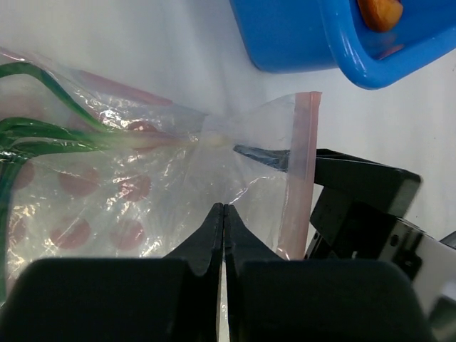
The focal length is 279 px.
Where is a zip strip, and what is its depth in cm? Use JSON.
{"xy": [303, 164], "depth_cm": 17.1}
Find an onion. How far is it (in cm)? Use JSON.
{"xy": [43, 132], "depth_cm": 18.9}
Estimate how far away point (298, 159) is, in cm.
17.3
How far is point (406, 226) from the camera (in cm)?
13.2
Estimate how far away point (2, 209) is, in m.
0.182
